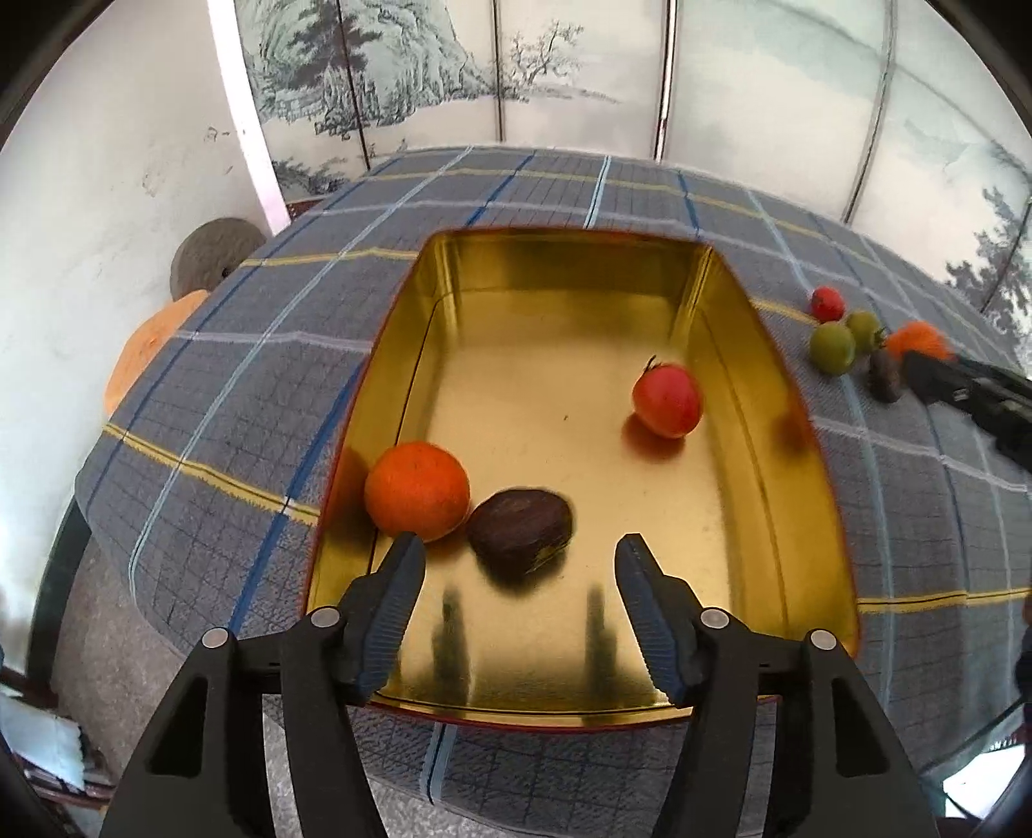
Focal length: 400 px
If a scanner moves across this frame right to left, which of the orange at (x=417, y=487) or the red tomato at (x=668, y=397) gets scanned earlier?
=> the red tomato
Is a leftward move in the image the correct choice for getting from the red tomato at (x=668, y=397) to the orange at (x=417, y=487)?
=> yes
